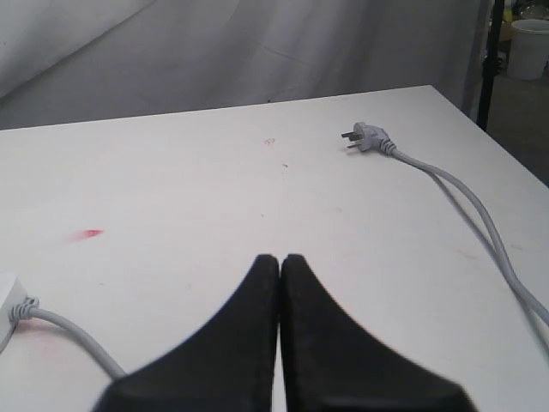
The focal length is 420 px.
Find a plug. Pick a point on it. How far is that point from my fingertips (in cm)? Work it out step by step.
Where the fingertips would meet: pixel (279, 307), depth: about 12.0 cm
Plug: pixel (366, 137), depth: about 51.5 cm
Forward = object depth - fingertip depth = 51.5 - 12.0 = 39.5 cm
Right of the fingertips: about 11.2 cm
Down from the fingertips: about -9.5 cm
Straight-line distance = sqrt(forward^2 + right^2 + down^2) = sqrt(39.5^2 + 11.2^2 + (-9.5)^2) = 42.1 cm
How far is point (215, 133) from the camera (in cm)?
59.8
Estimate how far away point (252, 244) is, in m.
0.397
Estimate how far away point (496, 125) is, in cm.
211.2
